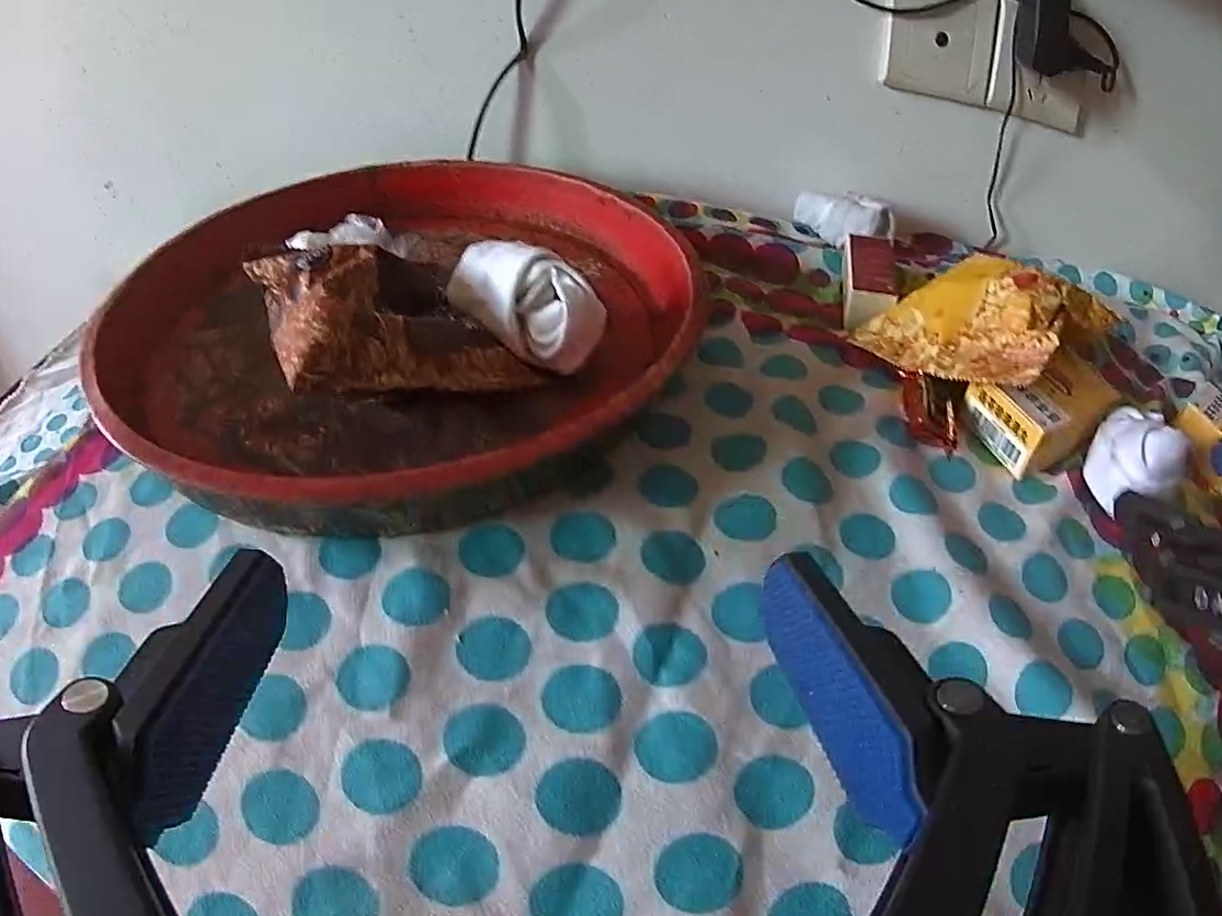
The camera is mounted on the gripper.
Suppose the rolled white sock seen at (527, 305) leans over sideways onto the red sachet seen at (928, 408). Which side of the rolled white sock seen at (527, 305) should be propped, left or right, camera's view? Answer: right
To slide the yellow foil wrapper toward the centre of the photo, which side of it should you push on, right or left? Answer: right
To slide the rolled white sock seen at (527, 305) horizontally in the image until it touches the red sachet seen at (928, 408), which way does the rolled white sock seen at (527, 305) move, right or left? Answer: right
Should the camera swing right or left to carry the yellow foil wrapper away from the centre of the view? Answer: left
